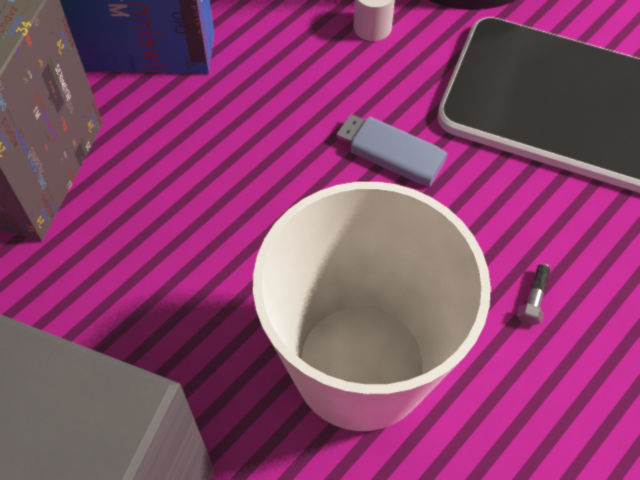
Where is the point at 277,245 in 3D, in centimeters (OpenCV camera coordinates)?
(-1.5, 0.2, 30.2)

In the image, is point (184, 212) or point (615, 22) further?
point (615, 22)

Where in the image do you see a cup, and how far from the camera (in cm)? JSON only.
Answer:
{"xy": [370, 299], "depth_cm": 36.1}

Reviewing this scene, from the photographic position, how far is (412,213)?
12.30 inches

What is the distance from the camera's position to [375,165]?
407 millimetres

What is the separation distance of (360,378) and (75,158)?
0.167m

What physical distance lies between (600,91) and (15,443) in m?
0.313

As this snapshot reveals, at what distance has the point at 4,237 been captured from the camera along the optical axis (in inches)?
15.23

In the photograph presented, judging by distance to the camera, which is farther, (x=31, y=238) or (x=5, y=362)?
(x=31, y=238)

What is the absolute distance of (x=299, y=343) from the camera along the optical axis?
350 mm

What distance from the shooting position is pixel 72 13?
399 mm

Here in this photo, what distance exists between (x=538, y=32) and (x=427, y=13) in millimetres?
59

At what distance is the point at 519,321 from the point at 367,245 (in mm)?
82

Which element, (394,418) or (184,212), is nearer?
(394,418)

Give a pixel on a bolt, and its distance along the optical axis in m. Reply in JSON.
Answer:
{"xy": [535, 297], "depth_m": 0.364}

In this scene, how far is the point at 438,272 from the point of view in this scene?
1.058 feet

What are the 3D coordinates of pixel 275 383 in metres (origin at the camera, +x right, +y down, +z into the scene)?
(-0.018, 0.059, 0.353)

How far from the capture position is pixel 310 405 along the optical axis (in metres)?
0.338

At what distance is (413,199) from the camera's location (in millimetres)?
307
